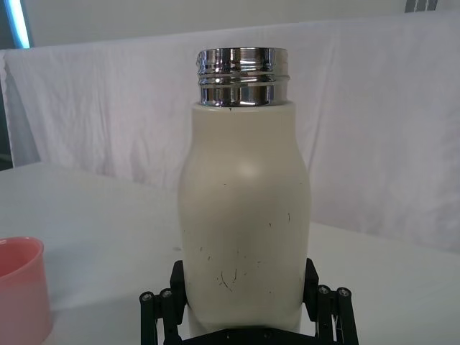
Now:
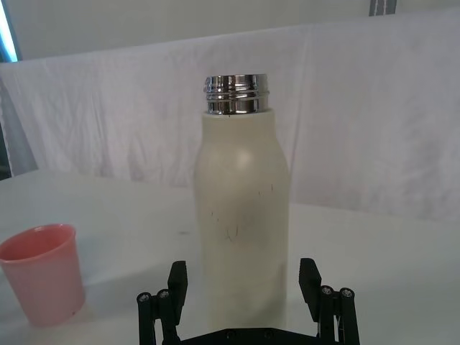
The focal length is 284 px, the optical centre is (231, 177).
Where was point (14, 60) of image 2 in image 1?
[27, 47]
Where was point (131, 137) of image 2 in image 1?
[134, 135]
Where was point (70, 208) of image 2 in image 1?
[61, 208]
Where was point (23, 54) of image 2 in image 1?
[36, 42]
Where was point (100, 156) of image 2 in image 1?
[103, 152]
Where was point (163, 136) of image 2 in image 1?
[168, 136]
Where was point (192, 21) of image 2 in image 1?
[208, 14]
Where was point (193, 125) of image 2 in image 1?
hidden
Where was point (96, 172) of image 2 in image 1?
[97, 169]
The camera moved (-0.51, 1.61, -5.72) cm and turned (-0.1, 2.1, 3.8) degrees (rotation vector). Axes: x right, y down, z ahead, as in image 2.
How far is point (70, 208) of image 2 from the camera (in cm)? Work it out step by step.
In image 1: (61, 208)
Lens distortion: small
With the camera's turn undone = (61, 208) rotated by (0.1, -2.1, -3.8) degrees = (49, 220)
Shift in x = 49 − 70 = -21 px
Pixels from centre = 49 − 231 = -182 px
Depth = (focal length × move right − pixels from centre × move ahead) ÷ shift = (284 × (-0.51) − (-182) × (-5.72)) ÷ (-21) = (-144.84 − 1041.04) ÷ (-21) = -1185.88 ÷ (-21) = 56.5 cm
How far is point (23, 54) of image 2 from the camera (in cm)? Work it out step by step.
In image 1: (36, 42)
Lens distortion: small
With the camera's turn undone = (36, 42) rotated by (0.1, -2.1, -3.8) degrees = (11, 52)
Shift in x = 11 − 23 = -12 px
Pixels from centre = 11 − 231 = -220 px
Depth = (focal length × move right − pixels from centre × move ahead) ÷ shift = (284 × (-0.51) − (-220) × (-5.72)) ÷ (-12) = (-144.84 − 1258.4) ÷ (-12) = -1403.24 ÷ (-12) = 116.9 cm
